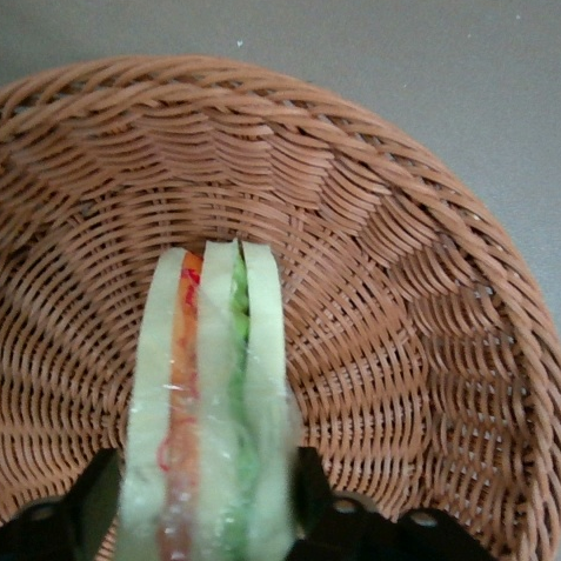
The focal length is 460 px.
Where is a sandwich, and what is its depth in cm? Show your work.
Pixel: (207, 398)
Edges: (131, 398), (295, 405)
Size in the image = √((295 − 131)² + (405 − 398)²) = 164 px
Physical size ≈ 5.5 cm
Distance = focal length × physical size ÷ size in the image = 460 × 5.5 ÷ 164 = 15.4 cm
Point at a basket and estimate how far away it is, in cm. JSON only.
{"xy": [396, 292], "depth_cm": 19.6}
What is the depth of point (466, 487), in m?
0.195
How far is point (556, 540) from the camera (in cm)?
17.1
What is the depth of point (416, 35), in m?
0.193
